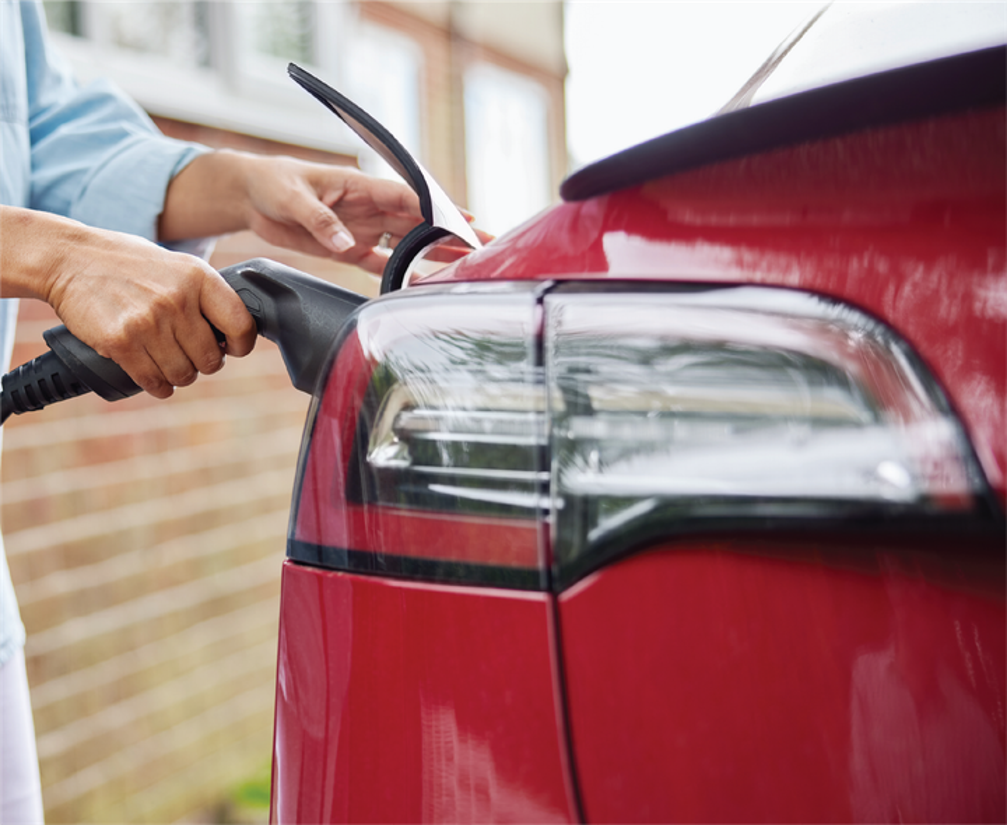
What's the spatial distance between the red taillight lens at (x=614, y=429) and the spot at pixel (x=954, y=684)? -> About 22.9 centimetres
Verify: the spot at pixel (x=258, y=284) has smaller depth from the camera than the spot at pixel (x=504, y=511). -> No
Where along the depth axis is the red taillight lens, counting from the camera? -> About 72.0 centimetres
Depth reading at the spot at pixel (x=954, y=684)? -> About 70.3 centimetres
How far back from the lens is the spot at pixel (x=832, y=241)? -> About 72.9 centimetres
